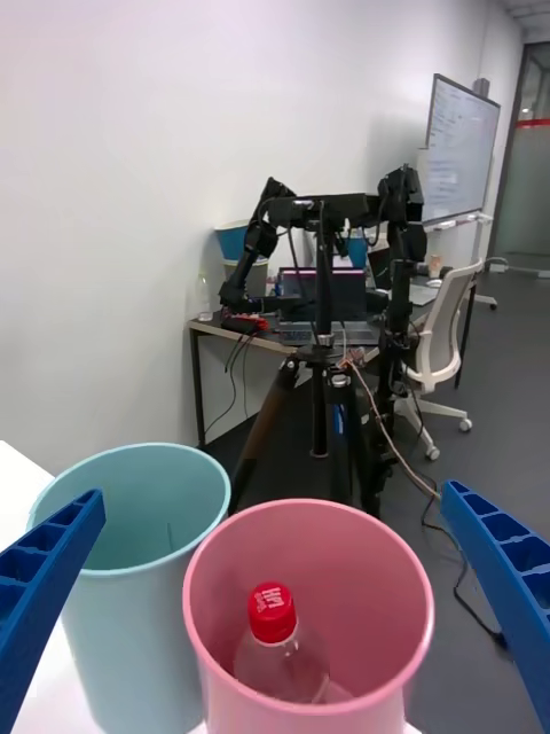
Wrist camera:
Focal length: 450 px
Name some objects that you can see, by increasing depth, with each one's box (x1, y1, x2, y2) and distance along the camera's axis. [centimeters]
- light blue plastic bin: [30, 444, 230, 734], 33.1 cm
- pink plastic bin: [183, 499, 434, 734], 36.4 cm
- black tripod: [220, 166, 422, 516], 83.0 cm
- laptop: [278, 267, 378, 345], 181.3 cm
- light blue plastic bin: [215, 220, 249, 261], 182.5 cm
- clear plastic bottle: [197, 273, 213, 322], 199.6 cm
- white office chair: [395, 260, 482, 461], 220.1 cm
- whiteboard: [421, 75, 500, 222], 338.1 cm

